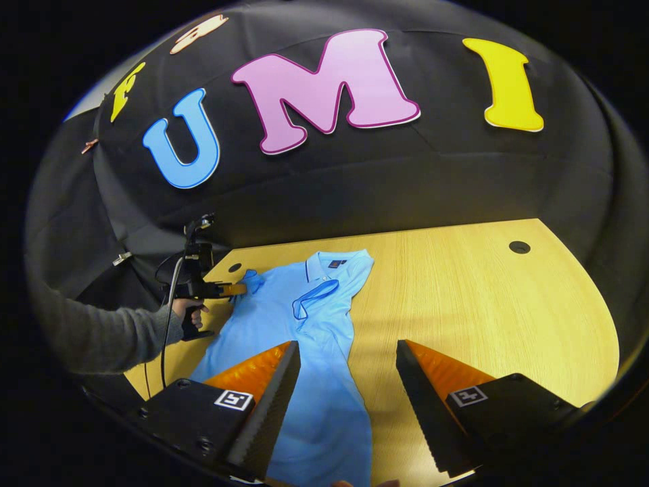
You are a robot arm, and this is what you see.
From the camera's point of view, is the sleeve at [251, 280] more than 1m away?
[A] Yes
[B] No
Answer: [B]
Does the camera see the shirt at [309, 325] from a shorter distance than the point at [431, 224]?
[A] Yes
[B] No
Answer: [A]
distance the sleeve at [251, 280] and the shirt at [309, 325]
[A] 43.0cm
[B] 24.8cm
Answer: [B]
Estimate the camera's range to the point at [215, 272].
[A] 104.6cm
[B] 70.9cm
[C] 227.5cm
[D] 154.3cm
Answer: [B]
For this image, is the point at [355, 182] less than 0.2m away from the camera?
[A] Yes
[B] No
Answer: [B]
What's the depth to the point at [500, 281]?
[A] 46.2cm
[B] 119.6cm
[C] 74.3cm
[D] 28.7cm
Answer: [D]
